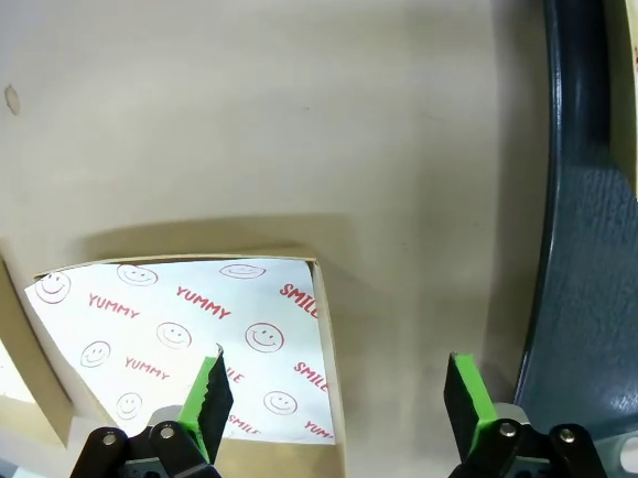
what is distance between the spot at pixel (143, 475) and the spot at pixel (218, 75)
[millimeters] No need to be exact.
=> 130 mm
I'm trying to tell which is farther from the camera, the spot at pixel (218, 75) or the empty box near (184, 333).
=> The empty box near (184, 333)
Which is at less depth: the spot at pixel (127, 215) or the spot at pixel (461, 126)?
=> The spot at pixel (461, 126)
Please determine how far apart the spot at pixel (402, 7) and the empty box near (184, 333) are. [millimeters] No need to be exact.
=> 164 mm
